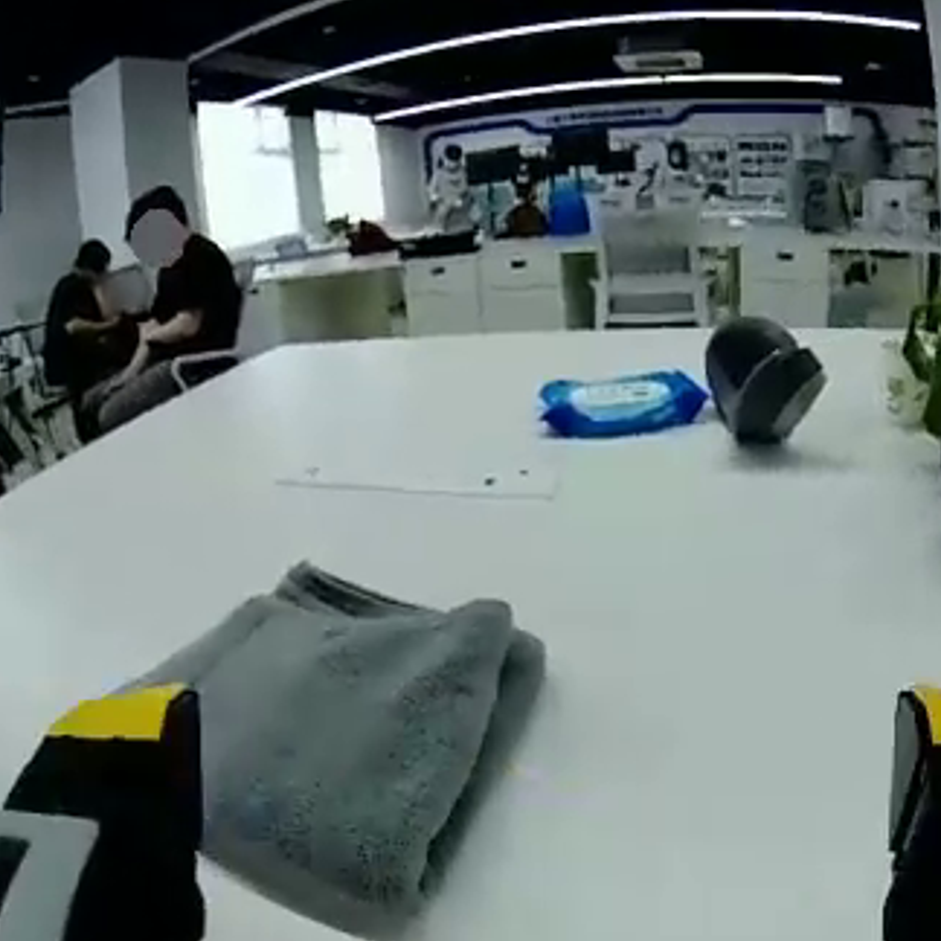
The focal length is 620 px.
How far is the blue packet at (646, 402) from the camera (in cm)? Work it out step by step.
Physical size ≈ 17.9 cm
Edges: (541, 413), (706, 397)
Size in pixels = √((706 - 541)² + (413 - 397)²) = 166 px
Distance = focal length × physical size / size in pixels = 620 × 17.9 / 166 = 66.9 cm
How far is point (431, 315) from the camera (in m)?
2.95
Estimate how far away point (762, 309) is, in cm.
253.4
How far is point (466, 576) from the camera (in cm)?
42.4
